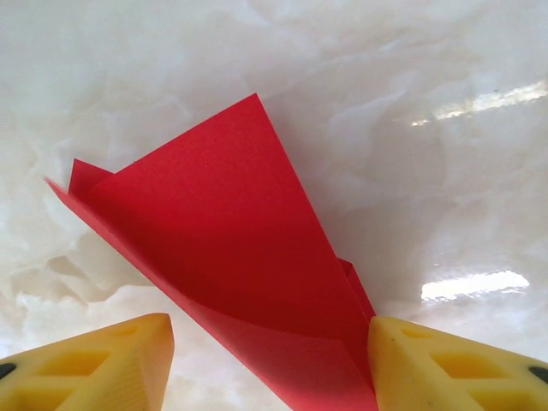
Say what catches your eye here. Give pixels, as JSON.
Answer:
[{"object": "red paper plane", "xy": [232, 232]}]

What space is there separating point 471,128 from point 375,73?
30mm

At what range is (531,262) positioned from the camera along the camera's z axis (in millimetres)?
96

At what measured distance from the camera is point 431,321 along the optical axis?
10.5cm

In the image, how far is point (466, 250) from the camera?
9.7cm

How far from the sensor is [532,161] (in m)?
0.09

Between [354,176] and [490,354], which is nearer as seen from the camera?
[490,354]

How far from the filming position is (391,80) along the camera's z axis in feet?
0.29

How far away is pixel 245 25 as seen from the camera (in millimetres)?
91

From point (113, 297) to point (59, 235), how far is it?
1.14 inches

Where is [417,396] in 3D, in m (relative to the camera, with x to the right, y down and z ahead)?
(0.029, 0.037, 0.065)

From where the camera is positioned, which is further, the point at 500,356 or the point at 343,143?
the point at 343,143

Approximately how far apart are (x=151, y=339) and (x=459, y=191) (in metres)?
0.09

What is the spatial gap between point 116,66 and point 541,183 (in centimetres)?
12.4

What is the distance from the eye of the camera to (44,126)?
0.352 ft

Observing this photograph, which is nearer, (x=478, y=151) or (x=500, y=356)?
(x=500, y=356)

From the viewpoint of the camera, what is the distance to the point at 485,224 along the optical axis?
9.5 cm

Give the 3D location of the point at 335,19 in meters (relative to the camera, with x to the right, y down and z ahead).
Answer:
(0.017, -0.049, 0.087)
